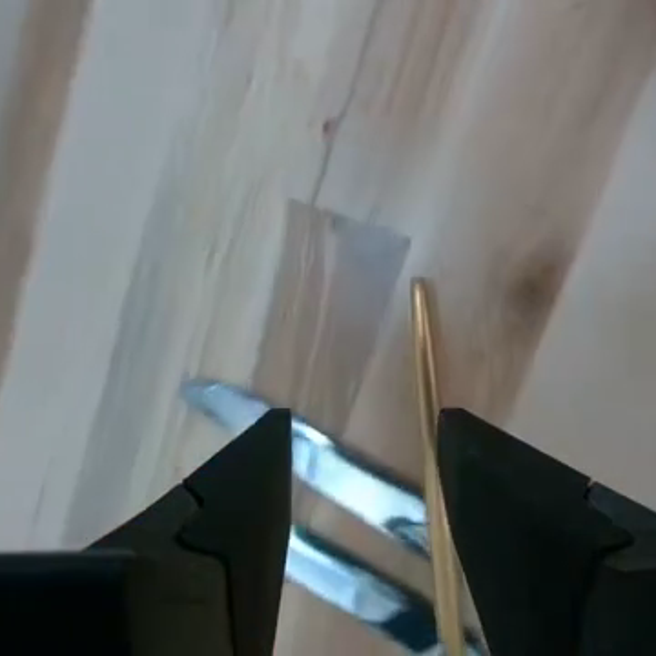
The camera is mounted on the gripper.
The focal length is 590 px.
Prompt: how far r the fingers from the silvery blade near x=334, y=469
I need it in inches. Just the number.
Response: 3.2

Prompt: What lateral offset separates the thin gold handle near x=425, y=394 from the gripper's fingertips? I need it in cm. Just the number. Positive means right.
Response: 2.4

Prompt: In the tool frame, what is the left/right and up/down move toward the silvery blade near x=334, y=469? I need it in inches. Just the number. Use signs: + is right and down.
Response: -0.1, 1.9

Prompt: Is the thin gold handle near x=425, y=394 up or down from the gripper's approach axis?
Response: down

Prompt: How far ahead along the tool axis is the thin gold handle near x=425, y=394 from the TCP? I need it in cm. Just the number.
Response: 6.3

